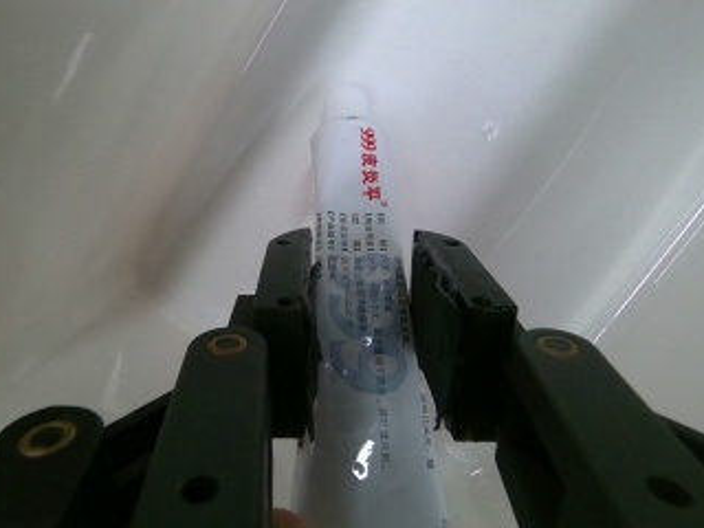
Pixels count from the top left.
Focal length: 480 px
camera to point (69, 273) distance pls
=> 15.2cm.
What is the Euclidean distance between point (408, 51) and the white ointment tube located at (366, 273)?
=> 8.3cm.
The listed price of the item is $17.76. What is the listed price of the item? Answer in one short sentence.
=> The listed price is $17.76.
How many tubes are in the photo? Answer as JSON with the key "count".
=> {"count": 1}
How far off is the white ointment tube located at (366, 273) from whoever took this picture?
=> 10.4cm.
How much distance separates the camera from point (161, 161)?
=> 14.8cm.
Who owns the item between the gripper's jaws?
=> The photo can't show who owns it, so I can't tell.
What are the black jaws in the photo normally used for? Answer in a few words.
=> Gripping and holding objects
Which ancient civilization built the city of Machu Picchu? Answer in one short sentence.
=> The Inca civilization built Machu Picchu.
